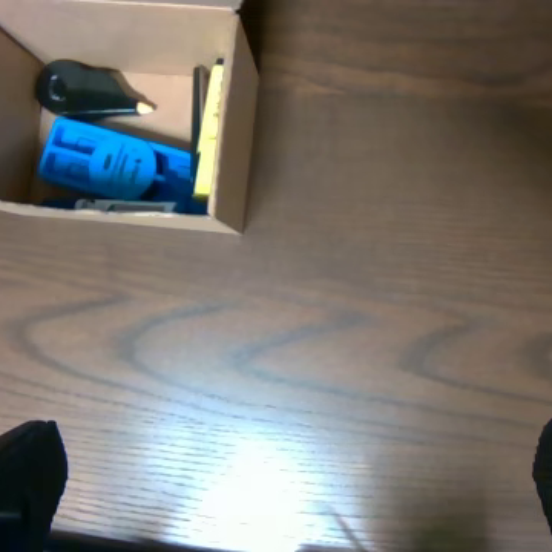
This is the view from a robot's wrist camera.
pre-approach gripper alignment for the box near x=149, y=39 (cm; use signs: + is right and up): (-10.9, +7.7)
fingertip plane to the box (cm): 32.8
